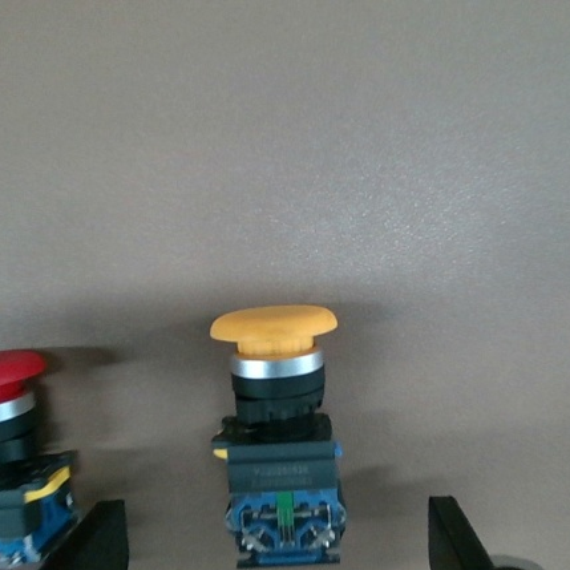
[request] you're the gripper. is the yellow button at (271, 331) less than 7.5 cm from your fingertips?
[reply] yes
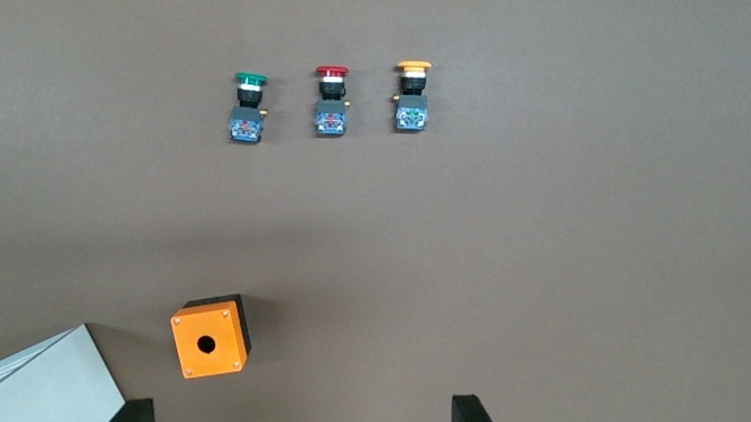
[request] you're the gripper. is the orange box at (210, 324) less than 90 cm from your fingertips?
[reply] yes
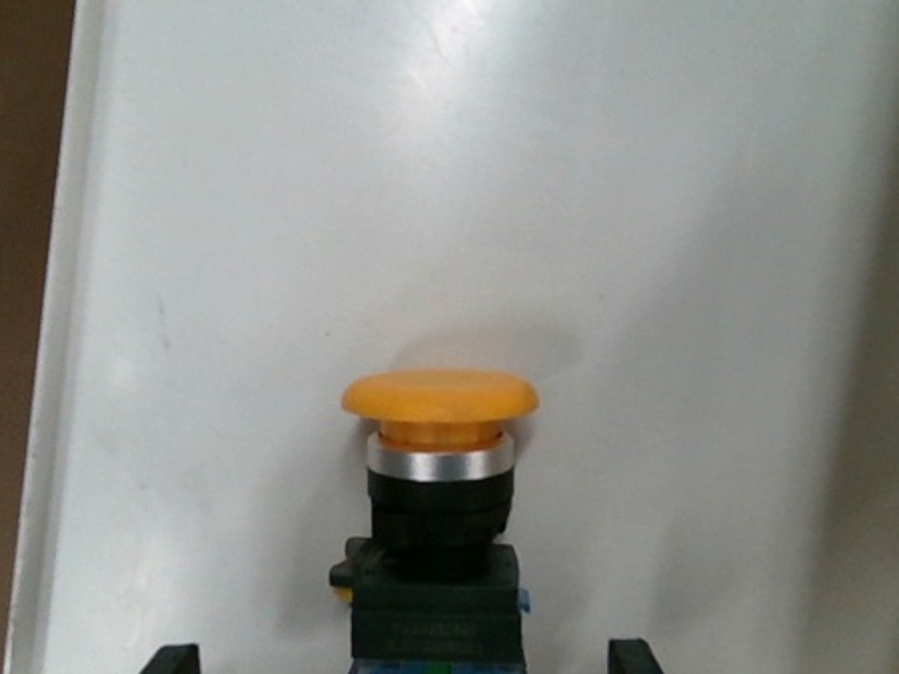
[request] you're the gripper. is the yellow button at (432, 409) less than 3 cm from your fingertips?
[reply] no
